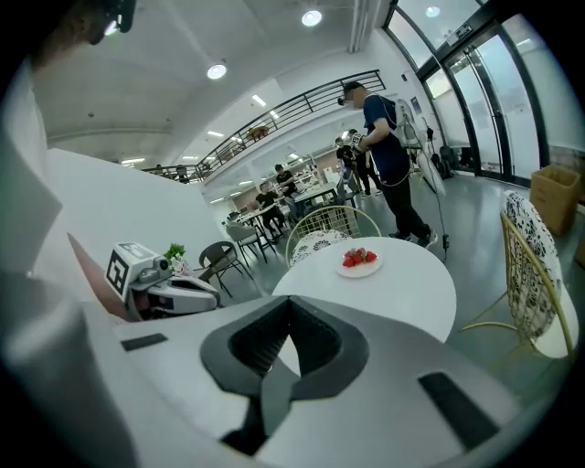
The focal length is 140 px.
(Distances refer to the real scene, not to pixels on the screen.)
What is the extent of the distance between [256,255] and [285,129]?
12.309 ft

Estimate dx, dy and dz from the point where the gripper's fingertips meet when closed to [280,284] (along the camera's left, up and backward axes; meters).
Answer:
(0.034, -0.144, -0.363)

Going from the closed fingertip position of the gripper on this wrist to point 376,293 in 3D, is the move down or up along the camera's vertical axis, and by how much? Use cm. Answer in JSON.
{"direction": "down", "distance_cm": 10.0}

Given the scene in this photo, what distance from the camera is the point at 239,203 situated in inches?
204.04

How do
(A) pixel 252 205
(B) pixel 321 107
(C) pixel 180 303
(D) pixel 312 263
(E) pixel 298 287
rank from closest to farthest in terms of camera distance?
(C) pixel 180 303 → (E) pixel 298 287 → (D) pixel 312 263 → (A) pixel 252 205 → (B) pixel 321 107

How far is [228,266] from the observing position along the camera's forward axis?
1857 mm

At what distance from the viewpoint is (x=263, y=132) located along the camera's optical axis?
412.6 centimetres

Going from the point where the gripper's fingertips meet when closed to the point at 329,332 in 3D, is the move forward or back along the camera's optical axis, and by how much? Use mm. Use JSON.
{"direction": "back", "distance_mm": 48}

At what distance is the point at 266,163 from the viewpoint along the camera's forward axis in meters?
4.612

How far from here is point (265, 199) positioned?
127.07 inches

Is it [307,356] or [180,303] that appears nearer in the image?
[307,356]

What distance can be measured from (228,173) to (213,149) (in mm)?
1415

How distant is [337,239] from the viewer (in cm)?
81.8

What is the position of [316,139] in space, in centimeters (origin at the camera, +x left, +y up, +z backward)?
(-83.4, 300.9, -408.4)

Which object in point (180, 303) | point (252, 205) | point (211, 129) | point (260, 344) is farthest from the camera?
point (211, 129)

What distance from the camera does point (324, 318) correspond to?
0.066 m

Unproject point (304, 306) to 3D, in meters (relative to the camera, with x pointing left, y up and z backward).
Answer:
(-0.009, -0.051, -0.083)

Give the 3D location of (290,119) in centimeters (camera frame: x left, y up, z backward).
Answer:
(4.8, 355.5, -374.6)

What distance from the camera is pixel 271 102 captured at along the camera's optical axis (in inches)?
140.96

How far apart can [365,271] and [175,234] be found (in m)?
3.236

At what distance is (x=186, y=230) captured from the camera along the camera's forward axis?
2594 mm

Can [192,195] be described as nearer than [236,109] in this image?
Yes

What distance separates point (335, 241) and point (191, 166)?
20.871ft

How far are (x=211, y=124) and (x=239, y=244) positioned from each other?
4.737 meters

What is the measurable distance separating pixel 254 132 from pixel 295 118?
1503mm

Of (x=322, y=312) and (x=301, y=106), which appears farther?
(x=301, y=106)

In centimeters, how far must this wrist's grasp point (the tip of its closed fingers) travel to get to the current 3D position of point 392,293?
29.8
